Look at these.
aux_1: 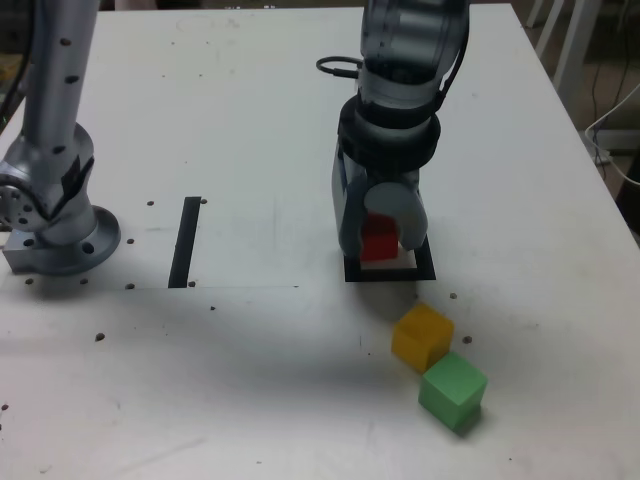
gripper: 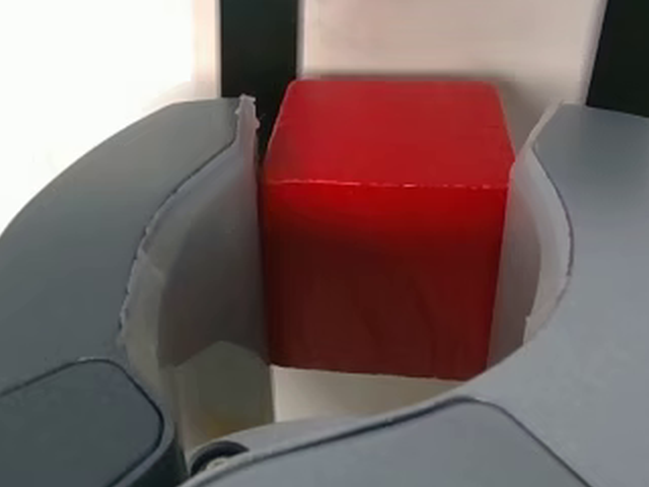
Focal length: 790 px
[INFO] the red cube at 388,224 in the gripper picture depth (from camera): 127 mm
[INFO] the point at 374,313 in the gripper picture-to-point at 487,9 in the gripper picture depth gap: 29 mm
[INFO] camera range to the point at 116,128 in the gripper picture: 181 mm
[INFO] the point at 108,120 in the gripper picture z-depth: 180 mm
